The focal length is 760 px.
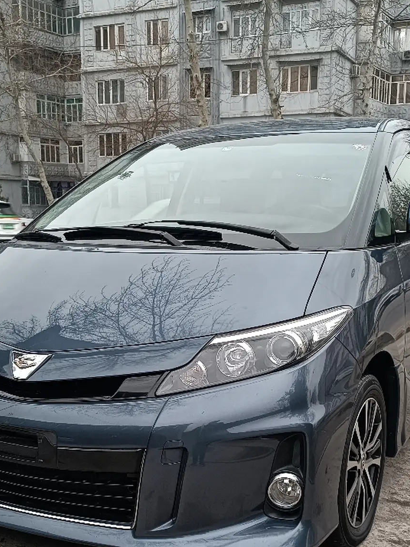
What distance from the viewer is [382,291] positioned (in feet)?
9.72

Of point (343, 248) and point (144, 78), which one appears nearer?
point (343, 248)

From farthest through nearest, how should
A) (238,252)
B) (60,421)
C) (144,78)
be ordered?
(144,78) > (238,252) > (60,421)

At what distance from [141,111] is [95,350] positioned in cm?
3623

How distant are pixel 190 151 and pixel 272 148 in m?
0.48

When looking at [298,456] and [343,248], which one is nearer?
[298,456]

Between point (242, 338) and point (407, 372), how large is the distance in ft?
3.88

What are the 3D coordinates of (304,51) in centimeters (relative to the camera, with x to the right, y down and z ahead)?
(494, -1084, 3895)

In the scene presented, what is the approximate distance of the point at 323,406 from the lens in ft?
7.93

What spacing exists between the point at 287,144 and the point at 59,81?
46.5 m

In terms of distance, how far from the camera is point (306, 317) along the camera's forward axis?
2.53m

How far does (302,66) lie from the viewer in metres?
39.4

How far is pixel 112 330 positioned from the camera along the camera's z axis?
253cm

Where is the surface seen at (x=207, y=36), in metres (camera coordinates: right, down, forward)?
(0.17, -12.45, 42.05)

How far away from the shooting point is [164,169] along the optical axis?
3.99m

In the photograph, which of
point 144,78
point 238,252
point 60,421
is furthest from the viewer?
point 144,78

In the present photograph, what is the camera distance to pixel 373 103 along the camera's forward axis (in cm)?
4291

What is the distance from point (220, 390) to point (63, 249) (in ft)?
3.78

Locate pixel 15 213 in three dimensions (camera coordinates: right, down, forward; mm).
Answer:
(-6301, -1943, 25777)

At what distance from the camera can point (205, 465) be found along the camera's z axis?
2.27 m

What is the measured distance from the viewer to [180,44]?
134ft

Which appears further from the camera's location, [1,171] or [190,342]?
[1,171]

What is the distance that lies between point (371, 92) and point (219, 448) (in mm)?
43616
